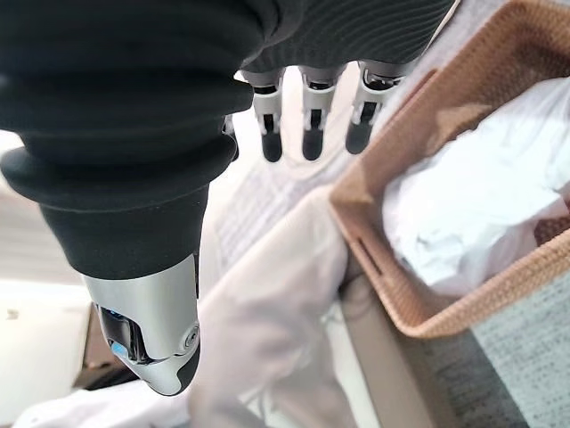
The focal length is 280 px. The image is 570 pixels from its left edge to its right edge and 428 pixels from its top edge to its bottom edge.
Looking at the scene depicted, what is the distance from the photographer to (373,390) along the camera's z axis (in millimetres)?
369

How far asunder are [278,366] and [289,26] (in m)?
0.40

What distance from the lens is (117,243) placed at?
60 mm

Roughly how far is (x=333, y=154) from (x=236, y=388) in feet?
2.20

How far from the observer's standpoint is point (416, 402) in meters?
0.34

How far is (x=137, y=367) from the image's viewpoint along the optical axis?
0.268 ft

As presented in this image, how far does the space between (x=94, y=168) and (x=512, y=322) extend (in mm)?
551

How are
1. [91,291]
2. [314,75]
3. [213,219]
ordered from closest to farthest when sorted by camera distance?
1. [91,291]
2. [314,75]
3. [213,219]

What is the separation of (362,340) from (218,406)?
0.22 m

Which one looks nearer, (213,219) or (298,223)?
(298,223)

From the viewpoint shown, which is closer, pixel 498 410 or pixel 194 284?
pixel 194 284

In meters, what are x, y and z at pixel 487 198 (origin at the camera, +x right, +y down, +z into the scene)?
(0.245, -0.033, 0.321)

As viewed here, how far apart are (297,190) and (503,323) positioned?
2.123ft

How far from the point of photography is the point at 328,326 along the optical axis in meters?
0.41

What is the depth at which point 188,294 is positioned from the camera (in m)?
0.08

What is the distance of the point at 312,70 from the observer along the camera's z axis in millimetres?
122

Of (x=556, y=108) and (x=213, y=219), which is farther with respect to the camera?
(x=213, y=219)

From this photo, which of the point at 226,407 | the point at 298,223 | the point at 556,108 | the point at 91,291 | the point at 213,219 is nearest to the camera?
the point at 91,291

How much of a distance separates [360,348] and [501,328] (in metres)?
0.23

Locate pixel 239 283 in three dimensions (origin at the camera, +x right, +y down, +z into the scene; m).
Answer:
(-0.056, 0.095, 0.482)

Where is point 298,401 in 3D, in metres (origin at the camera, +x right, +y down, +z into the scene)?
(0.035, 0.226, 0.367)

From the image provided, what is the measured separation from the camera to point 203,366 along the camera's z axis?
42.8 centimetres

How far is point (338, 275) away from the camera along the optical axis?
0.43 meters
